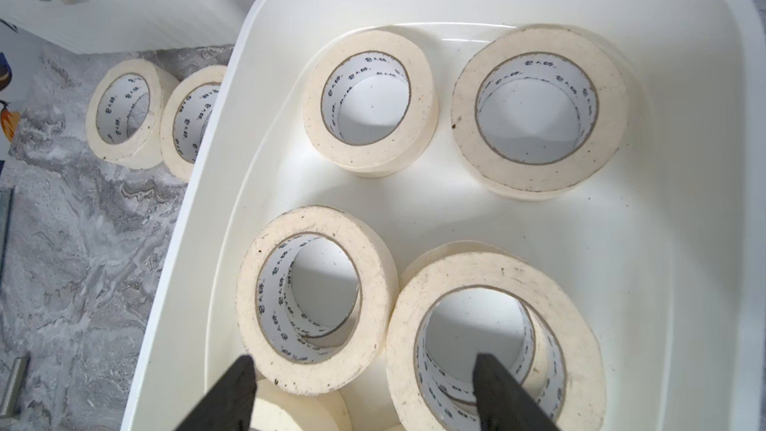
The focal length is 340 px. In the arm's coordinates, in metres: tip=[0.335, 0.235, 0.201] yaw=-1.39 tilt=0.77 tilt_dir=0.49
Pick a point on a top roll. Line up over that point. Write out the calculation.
Top roll: pixel (578, 333)
Spot straight below the gripper: (423, 325)
Gap right in the image: about 0.083 m
Gap up in the image: about -0.001 m
Image right, in the arm's axes = (cos(yaw), sin(yaw)) = (cos(-1.39), sin(-1.39)) = (0.180, -0.984)
Image up, in the arm's axes = (-sin(yaw), cos(yaw)) = (0.984, 0.180)
Move = gap right * image right + gap up * image up = 0.083 * (0.180, -0.984) + (-0.001) * (0.984, 0.180) = (0.014, -0.082) m
New position = tip + move = (0.335, 0.235) + (0.014, -0.082) = (0.349, 0.153) m
Distance to move = sqrt(0.014^2 + (-0.082)^2) = 0.083 m
Lined up before moving (within 0.02 m)? 0.083 >= 0.02, so no
